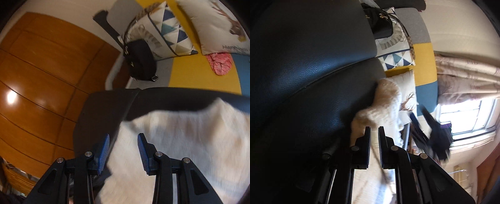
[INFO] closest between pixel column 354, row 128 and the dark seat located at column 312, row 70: dark seat located at column 312, row 70
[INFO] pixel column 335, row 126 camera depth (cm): 10.2
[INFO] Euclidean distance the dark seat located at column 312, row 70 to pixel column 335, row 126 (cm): 6.6
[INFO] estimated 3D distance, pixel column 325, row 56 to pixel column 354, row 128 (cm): 9.8
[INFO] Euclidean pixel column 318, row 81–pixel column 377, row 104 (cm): 10.3
